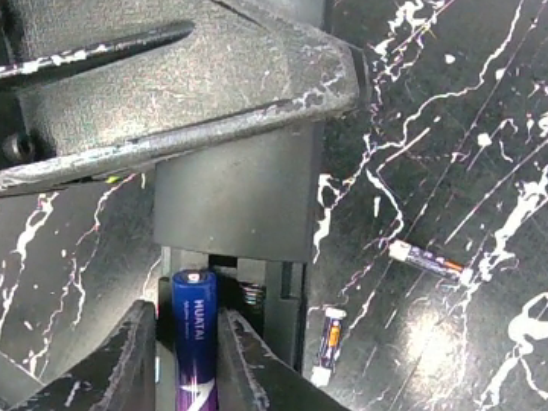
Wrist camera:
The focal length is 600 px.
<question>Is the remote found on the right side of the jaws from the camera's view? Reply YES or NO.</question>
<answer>YES</answer>
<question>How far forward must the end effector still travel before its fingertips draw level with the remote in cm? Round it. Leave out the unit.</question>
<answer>1</answer>
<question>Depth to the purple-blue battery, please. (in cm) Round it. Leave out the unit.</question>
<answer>14</answer>
